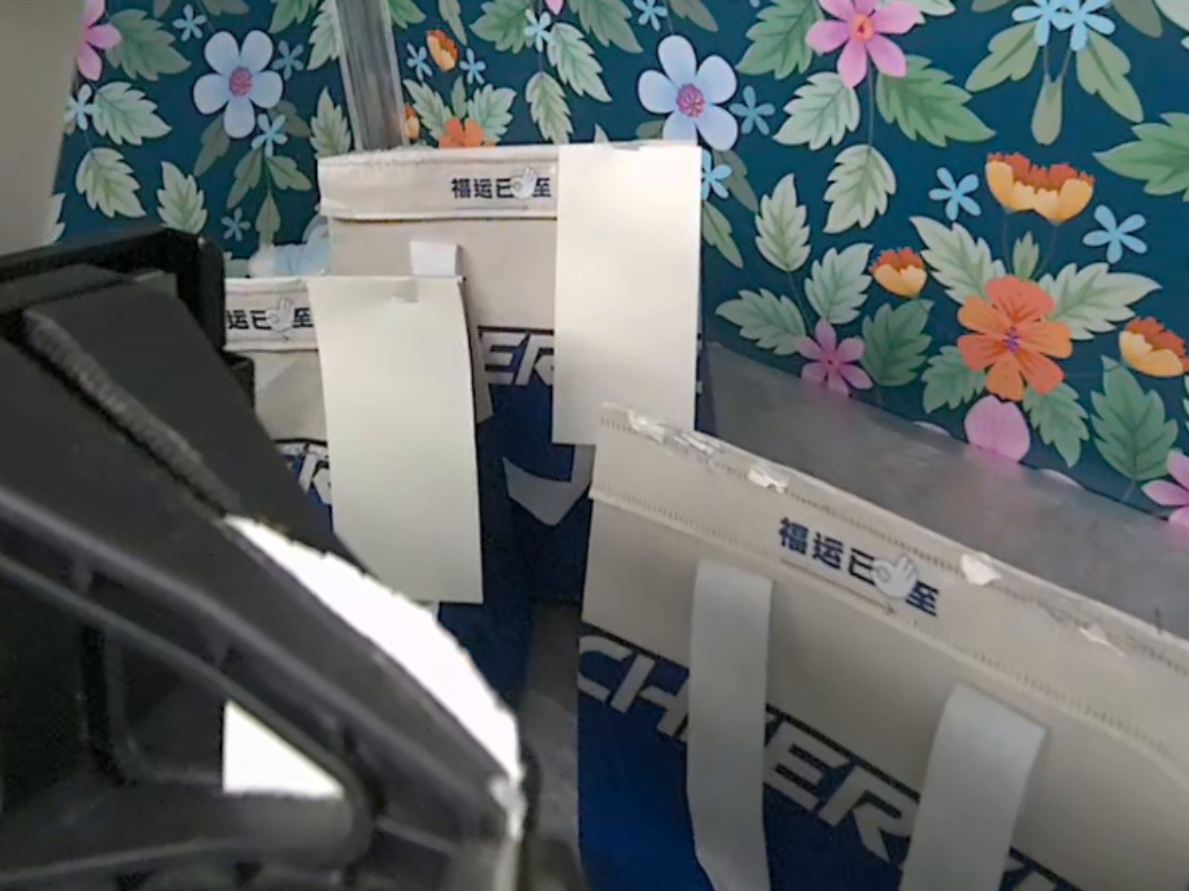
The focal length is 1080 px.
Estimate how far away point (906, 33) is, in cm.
66.8
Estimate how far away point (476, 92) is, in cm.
95.0
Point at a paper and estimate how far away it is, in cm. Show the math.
Position in the image: (630, 189)
Endpoints: (553, 291), (699, 293)
Span in pixels = √((699 − 553)² + (293 − 291)²) = 146 px
Actual span ≈ 7.1 cm
Distance = focal length × actual span ÷ span in pixels = 1080 × 7.1 ÷ 146 = 52.5 cm
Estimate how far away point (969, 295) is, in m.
0.713
